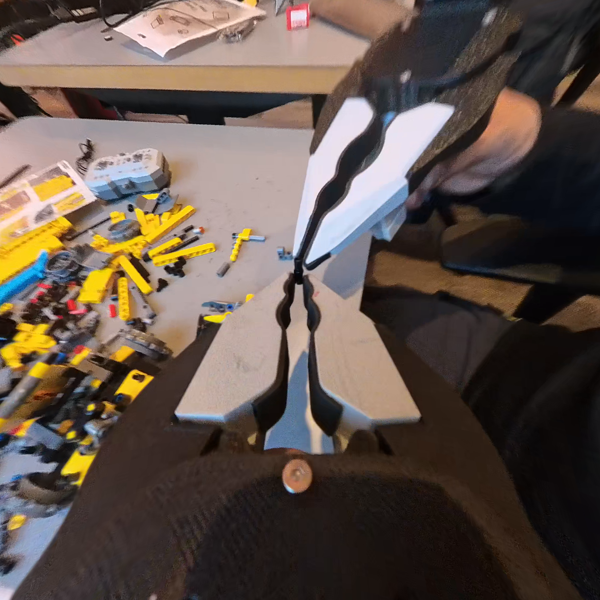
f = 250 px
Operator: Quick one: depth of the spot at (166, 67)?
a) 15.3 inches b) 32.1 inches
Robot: a
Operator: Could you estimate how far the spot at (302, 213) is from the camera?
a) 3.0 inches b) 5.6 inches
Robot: b
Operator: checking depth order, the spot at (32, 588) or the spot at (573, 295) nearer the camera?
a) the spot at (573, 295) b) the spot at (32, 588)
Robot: b
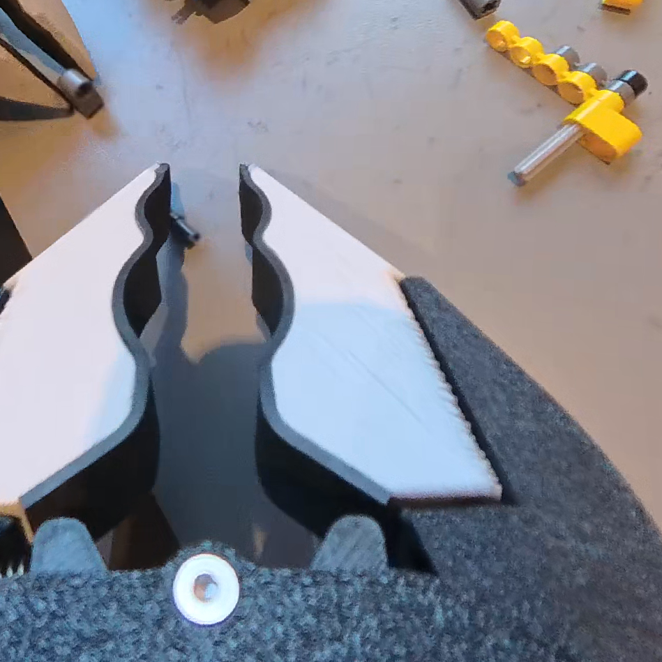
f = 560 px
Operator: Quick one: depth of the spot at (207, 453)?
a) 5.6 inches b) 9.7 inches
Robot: a
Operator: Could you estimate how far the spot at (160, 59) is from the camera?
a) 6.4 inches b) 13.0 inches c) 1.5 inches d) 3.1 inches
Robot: a
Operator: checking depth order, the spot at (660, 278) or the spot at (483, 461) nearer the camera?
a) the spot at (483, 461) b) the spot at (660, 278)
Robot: a
